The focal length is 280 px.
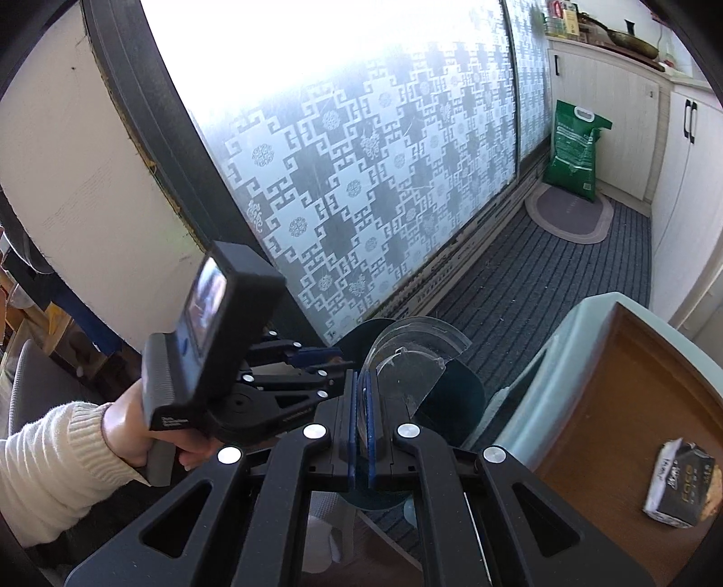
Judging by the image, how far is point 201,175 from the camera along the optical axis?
0.779ft

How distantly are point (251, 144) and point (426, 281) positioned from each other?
1.688 feet

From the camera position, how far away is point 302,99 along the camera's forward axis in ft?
0.898

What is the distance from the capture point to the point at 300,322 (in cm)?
45.7

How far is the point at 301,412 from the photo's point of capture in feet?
0.532

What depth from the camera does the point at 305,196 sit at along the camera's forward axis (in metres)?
0.357

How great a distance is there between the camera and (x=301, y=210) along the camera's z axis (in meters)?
0.364

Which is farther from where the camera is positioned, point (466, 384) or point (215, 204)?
point (466, 384)

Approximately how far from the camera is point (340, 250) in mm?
453

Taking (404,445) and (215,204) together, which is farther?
(215,204)

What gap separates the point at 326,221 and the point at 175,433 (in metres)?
0.351

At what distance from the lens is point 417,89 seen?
1.233ft

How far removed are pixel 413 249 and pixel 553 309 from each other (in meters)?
0.436

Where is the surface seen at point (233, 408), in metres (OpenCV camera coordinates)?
(-0.072, 0.059, 0.138)

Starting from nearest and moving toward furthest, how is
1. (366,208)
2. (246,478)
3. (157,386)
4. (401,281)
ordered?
1. (246,478)
2. (157,386)
3. (366,208)
4. (401,281)

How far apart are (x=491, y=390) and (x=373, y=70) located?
26.13 inches

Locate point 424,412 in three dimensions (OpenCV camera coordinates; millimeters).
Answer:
(135, 229, 545)
